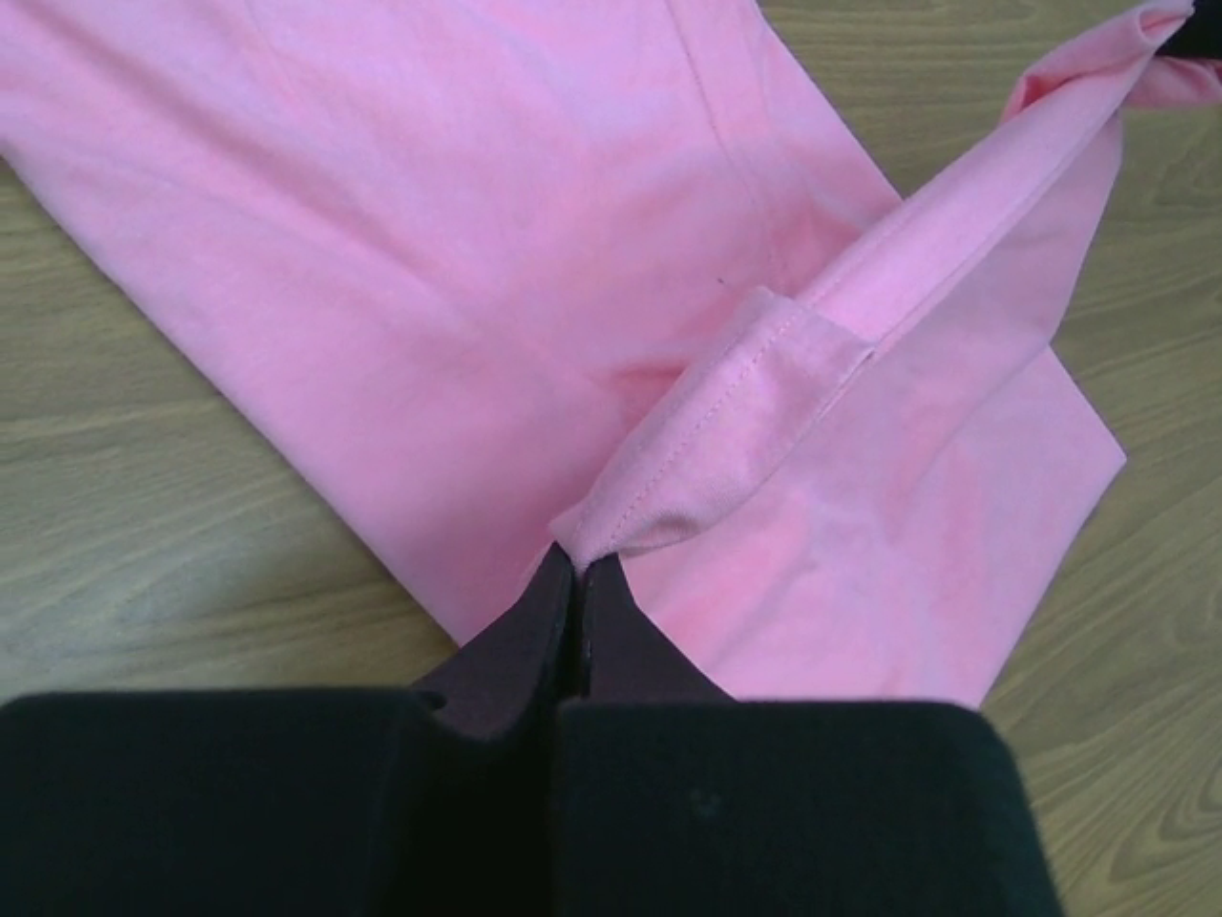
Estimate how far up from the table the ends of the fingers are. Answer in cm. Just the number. 7.6
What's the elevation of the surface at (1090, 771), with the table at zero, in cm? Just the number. 0.0
